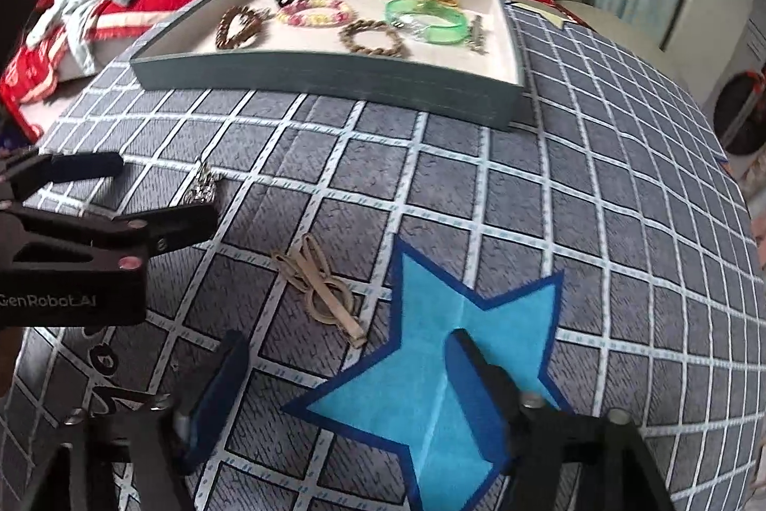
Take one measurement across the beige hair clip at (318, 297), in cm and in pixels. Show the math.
Real size: about 1.9 cm
Edge pixels: (305, 307), (343, 281)
Size in the image = sqrt((343 - 305)^2 + (307 - 281)^2) = 46 px
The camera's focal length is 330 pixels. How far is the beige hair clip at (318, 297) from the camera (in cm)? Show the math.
Depth = focal length * real size / size in the image = 330 * 1.9 / 46 = 13.6 cm
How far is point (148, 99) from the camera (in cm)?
21.5
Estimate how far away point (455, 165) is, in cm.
16.4
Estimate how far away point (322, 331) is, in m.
0.13
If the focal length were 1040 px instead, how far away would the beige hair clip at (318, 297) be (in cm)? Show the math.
Depth = focal length * real size / size in the image = 1040 * 1.9 / 46 = 43.0 cm
